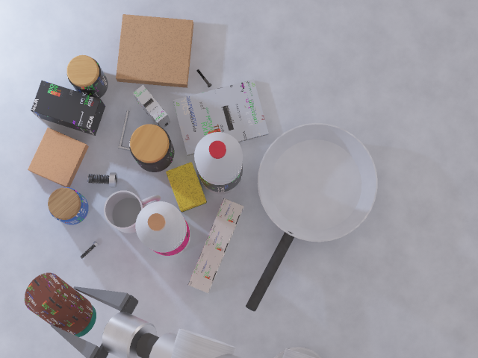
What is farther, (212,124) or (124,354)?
(212,124)

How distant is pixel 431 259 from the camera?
79.96 inches

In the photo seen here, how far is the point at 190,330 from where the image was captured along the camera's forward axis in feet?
6.607

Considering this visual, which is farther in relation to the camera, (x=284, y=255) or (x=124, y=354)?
(x=284, y=255)

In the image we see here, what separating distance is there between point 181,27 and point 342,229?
1.732 feet

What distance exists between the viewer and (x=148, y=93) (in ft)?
6.529

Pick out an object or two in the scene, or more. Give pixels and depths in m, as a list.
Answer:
- bolt (104,179): 2.031 m
- box (58,157): 2.026 m

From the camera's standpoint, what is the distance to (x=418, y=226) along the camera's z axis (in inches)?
80.31

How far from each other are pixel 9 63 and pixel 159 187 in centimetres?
40.7

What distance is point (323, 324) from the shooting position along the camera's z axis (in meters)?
2.015

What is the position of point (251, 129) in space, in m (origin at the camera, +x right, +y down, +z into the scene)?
(0.025, -0.101, 2.054)

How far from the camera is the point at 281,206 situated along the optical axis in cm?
204.2

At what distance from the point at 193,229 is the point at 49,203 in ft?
0.964

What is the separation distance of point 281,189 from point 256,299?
9.39 inches

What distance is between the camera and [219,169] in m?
1.793

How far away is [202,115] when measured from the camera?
2.057 metres

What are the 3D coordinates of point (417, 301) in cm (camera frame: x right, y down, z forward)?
(35.9, 24.7, 202.0)
